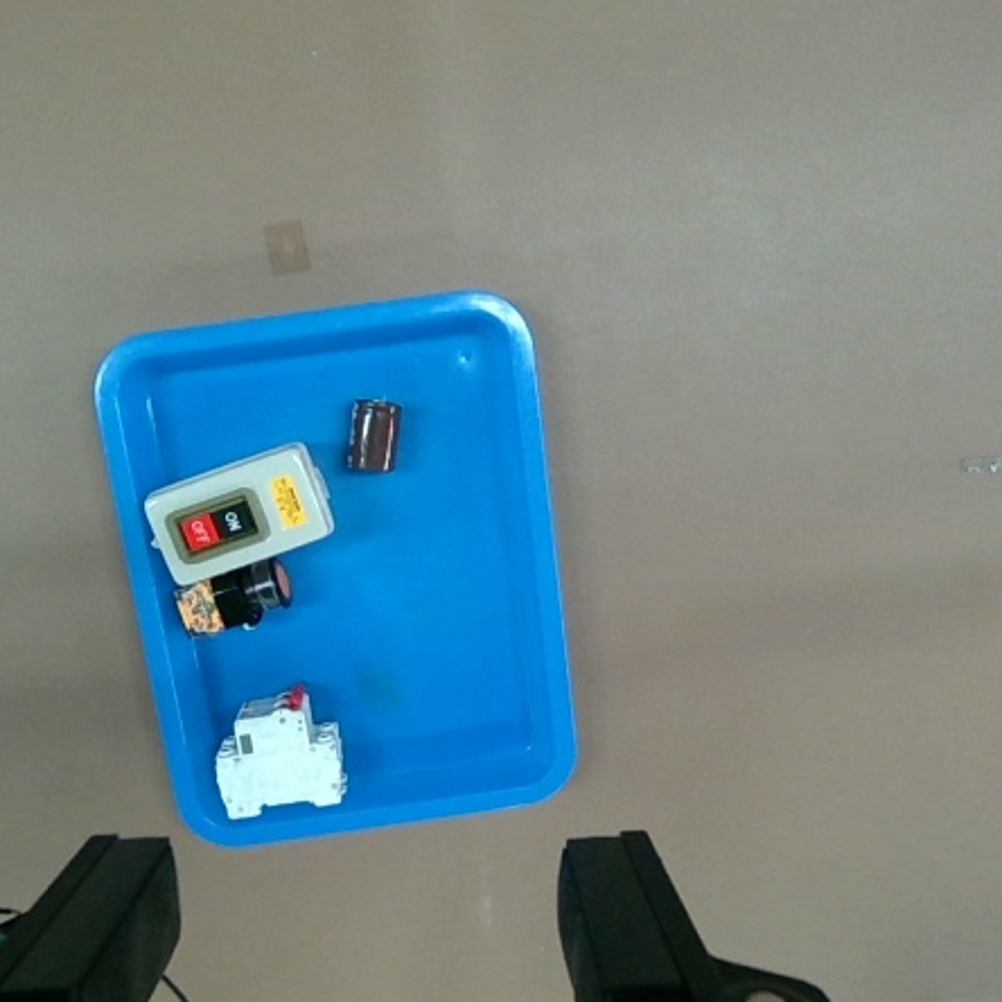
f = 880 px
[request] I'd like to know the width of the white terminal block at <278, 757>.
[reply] 80 mm
